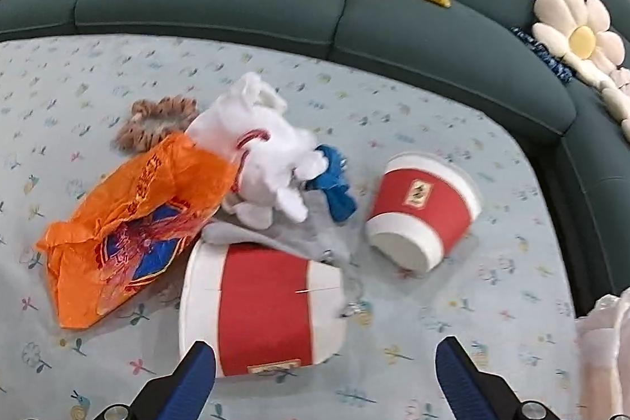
- Suppose the picture is mirrored top-to-bottom. Is the brown scrunchie then to the left or right of the red-and-white paper cup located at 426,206?
- Left
- To crop the red-and-white paper cup out of the photo while keeping the brown scrunchie, which edge should you trim from: top or bottom?
- Bottom
- If the brown scrunchie tows the red-and-white paper cup behind it, which way is the pair heading in the image, right or left?
- Left
- Using top-left origin pixel coordinates, which of the brown scrunchie or the red-and-white paper cup has the minimum vertical coordinate?
- The brown scrunchie
- If the hand sits mid-frame, which side of it, left or right, has less room to spare because of the orange plastic bag located at 139,219?
- Left
